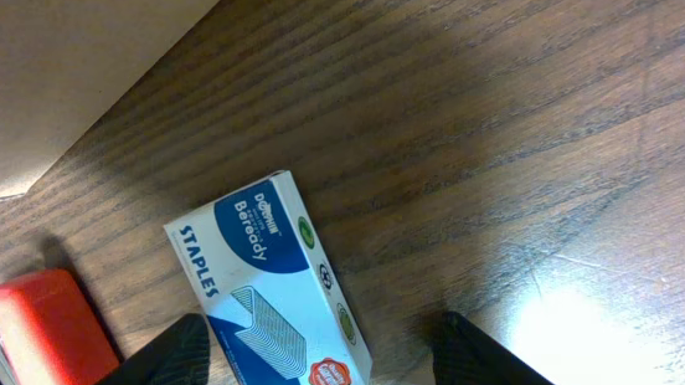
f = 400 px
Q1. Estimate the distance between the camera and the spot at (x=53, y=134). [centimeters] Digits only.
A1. 9.4

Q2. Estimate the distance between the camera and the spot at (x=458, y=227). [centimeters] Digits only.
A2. 9.4

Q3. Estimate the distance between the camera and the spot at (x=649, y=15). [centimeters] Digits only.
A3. 8.2

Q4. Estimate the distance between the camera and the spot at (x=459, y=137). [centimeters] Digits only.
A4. 9.1

